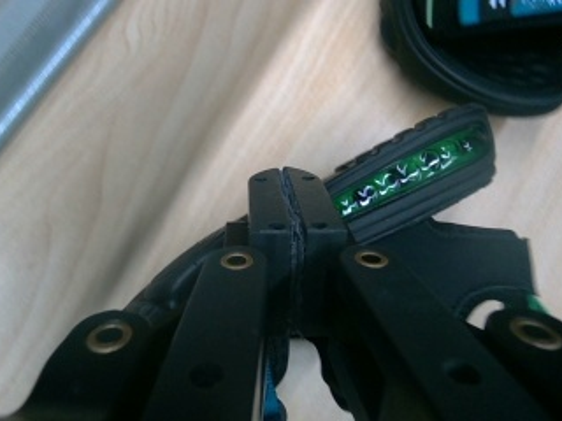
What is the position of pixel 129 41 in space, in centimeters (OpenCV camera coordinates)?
(-8.0, -8.9, 19.4)

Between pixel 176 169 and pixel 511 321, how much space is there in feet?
0.519

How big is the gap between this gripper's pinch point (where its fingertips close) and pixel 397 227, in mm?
55

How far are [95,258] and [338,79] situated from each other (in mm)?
157

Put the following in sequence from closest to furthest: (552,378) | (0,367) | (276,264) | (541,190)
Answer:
(552,378)
(276,264)
(0,367)
(541,190)

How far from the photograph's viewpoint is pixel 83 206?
0.586ft

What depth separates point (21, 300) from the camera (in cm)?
16.8

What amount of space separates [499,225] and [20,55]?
0.876ft

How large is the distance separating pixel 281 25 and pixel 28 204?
6.33 inches

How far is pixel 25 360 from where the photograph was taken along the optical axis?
6.50 inches

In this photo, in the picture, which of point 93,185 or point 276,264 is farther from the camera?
point 93,185

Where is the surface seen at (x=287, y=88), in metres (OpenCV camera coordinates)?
(0.003, -0.066, 0.206)

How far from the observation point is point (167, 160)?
0.189 m

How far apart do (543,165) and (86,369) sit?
0.831 feet

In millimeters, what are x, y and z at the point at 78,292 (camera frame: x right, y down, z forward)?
(-96, 39, 173)

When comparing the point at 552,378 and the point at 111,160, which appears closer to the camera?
the point at 552,378

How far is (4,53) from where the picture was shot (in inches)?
7.10

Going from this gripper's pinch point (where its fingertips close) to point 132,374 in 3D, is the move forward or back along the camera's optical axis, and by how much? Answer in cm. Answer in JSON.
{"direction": "back", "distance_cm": 5.4}

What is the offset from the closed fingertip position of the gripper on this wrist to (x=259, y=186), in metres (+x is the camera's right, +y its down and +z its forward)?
(-0.005, -0.003, 0.017)

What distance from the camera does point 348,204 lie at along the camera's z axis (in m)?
0.139

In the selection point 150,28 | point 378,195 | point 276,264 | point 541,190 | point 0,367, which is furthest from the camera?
point 541,190

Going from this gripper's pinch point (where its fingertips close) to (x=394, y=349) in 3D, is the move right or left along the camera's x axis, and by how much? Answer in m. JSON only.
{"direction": "right", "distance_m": 0.019}

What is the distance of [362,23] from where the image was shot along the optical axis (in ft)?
0.720

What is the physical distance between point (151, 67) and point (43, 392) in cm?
17.9

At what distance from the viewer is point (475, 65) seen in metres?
0.189

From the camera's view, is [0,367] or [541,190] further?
[541,190]

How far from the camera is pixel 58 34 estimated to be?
0.612 ft
